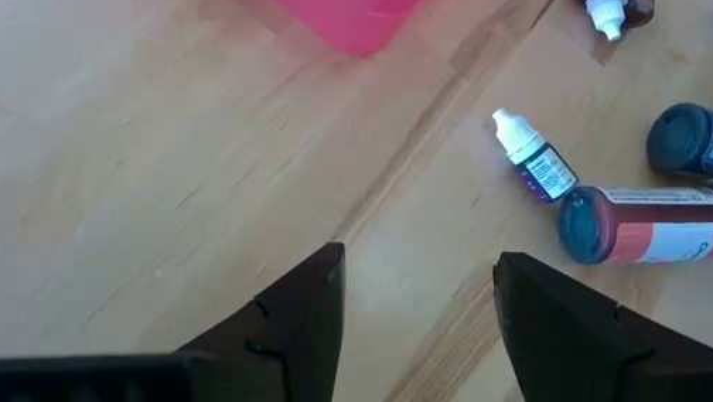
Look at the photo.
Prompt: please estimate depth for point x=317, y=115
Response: 0.195m

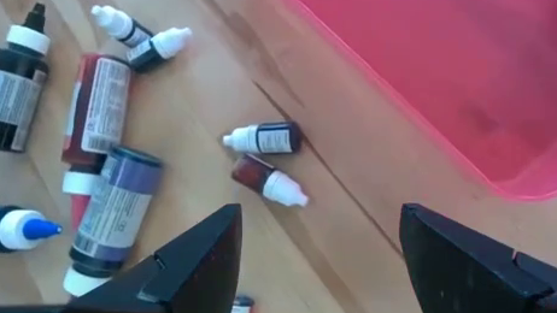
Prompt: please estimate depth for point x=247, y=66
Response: 0.264m

